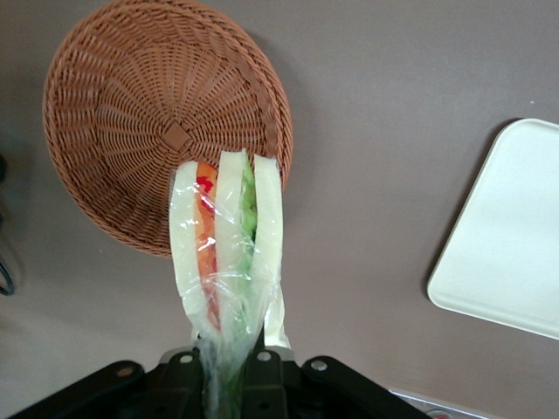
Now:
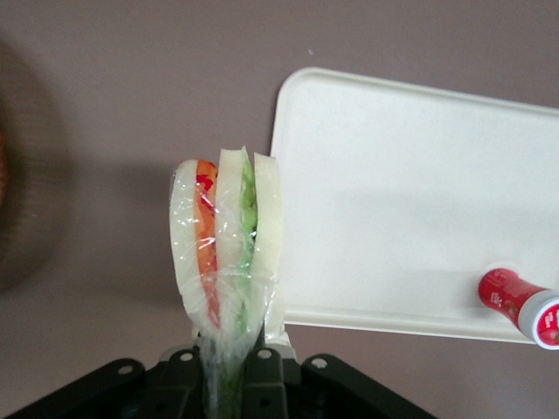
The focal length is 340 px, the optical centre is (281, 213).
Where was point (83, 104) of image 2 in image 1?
[337, 119]
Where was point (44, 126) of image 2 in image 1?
[304, 132]
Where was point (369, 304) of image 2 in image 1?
[519, 305]
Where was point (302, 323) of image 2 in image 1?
[459, 310]
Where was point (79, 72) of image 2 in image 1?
[341, 94]
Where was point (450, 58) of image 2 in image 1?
out of view
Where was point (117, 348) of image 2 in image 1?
[311, 302]
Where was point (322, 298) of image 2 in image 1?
[481, 294]
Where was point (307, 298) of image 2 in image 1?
[468, 292]
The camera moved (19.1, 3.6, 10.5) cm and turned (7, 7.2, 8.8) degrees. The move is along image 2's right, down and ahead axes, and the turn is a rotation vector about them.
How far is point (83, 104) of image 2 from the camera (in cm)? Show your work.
In image 1: (337, 119)
Lens distortion: small
With the camera's turn undone = (337, 119) rotated by (-7, -7.2, -8.8) degrees = (282, 159)
Shift in x = 282 - 83 = 199 px
Pixels from centre = 282 - 281 = 1 px
Depth = (focal length * move right - pixels from centre * move ahead) / shift = (340 * 19.1 - 1 * 10.5) / 199 = (6494 - 10.5) / 199 = 6483.5 / 199 = 32.6 cm
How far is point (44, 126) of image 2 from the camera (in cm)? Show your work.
In image 1: (304, 132)
Lens distortion: small
With the camera's turn undone = (304, 132) rotated by (-7, -7.2, -8.8) degrees = (252, 175)
Shift in x = 252 - 44 = 208 px
Pixels from centre = 252 - 281 = -29 px
Depth = (focal length * move right - pixels from centre * move ahead) / shift = (340 * 19.1 - (-29) * 10.5) / 208 = (6494 - (-304.5)) / 208 = 6798.5 / 208 = 32.7 cm
